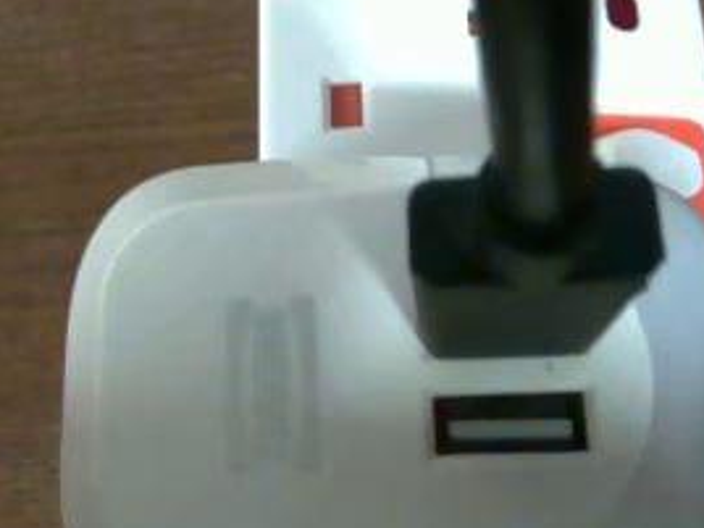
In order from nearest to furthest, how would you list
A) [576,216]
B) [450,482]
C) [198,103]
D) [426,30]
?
[576,216], [450,482], [426,30], [198,103]

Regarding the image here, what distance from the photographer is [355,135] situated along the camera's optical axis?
0.411 feet

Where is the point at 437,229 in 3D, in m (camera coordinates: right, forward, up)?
(0.006, 0.057, 0.002)

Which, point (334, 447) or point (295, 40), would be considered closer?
point (334, 447)

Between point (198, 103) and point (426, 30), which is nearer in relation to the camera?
point (426, 30)

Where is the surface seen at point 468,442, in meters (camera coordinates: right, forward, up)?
(0.011, 0.083, -0.017)

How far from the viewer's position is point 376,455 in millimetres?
83

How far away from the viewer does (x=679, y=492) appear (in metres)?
0.08

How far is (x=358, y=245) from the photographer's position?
0.291 feet

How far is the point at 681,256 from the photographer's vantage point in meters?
0.09

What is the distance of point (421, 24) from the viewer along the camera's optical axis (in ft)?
0.42

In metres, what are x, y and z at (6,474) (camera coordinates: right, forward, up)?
(-0.061, 0.147, -0.037)

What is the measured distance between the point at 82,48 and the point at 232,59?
32 mm

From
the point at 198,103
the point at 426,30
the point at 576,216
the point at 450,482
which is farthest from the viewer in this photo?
the point at 198,103

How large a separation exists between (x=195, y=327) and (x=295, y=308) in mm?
11

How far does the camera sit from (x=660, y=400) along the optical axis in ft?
0.27

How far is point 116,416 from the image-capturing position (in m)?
0.09

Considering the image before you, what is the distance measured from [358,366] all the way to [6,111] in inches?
4.47

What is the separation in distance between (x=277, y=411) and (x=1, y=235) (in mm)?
97

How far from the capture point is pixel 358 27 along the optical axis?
0.13 metres

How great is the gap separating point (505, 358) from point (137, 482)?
38 mm
